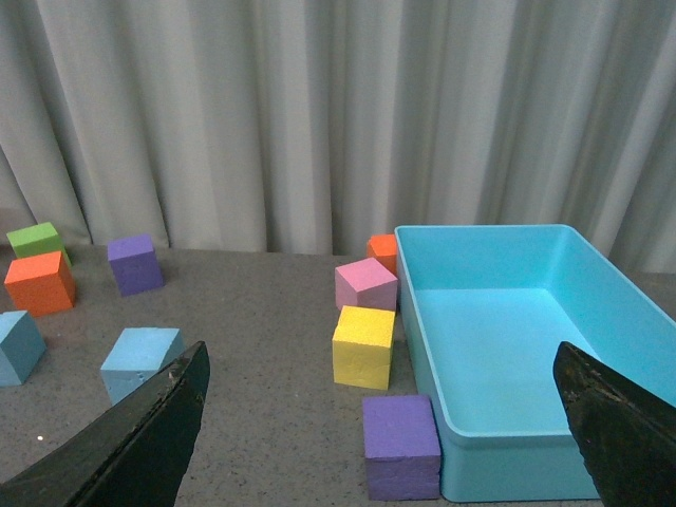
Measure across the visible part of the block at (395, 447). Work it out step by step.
Real size ≈ 5.9 cm
Endpoints: (364, 449), (439, 446)
Apparent size = √((439 − 364)² + (449 − 446)²) = 75 px
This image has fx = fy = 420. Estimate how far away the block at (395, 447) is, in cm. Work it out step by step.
Depth = focal length × real size ÷ apparent size = 420 × 5.9 ÷ 75 = 33.0 cm
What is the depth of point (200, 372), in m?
0.10
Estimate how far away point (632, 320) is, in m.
0.44
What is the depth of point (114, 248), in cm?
59.8
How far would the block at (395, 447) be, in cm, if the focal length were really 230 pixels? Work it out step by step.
Depth = focal length × real size ÷ apparent size = 230 × 5.9 ÷ 75 = 18.1 cm
